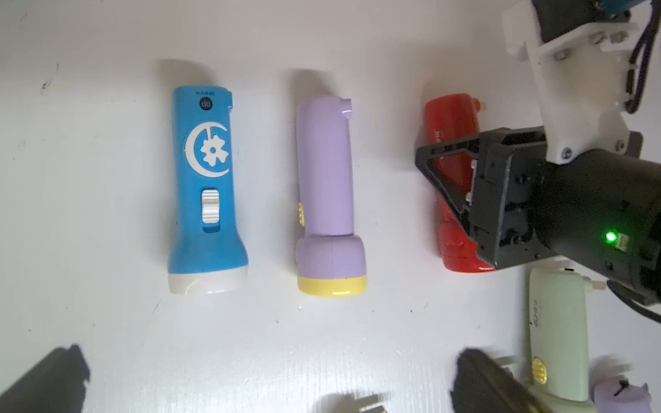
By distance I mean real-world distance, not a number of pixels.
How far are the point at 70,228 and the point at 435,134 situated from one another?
0.849 ft

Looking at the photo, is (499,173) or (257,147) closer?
(499,173)

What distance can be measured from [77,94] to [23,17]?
0.054m

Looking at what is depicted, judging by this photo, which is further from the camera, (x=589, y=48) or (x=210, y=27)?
(x=210, y=27)

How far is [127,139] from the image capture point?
0.736 ft

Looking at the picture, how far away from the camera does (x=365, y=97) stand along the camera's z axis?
0.296 meters

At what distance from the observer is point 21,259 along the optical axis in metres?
0.203

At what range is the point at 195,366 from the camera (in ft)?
0.820

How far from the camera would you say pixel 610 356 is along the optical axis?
407 millimetres

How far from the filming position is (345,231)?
0.830 ft

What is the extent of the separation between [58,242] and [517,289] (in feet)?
1.159

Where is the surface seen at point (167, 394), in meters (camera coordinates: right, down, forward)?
(-0.105, 0.110, 0.243)

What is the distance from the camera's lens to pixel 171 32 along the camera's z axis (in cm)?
23.3

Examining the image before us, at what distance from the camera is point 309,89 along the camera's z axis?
276 millimetres

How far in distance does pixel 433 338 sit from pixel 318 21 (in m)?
0.246

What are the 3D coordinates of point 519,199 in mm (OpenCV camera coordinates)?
(101, -6, 231)

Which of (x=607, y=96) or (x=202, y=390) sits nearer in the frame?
(x=607, y=96)

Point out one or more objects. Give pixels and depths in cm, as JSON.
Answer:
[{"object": "blue flashlight", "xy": [209, 190], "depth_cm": 21.2}, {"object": "purple flashlight", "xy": [326, 190], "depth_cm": 25.0}]
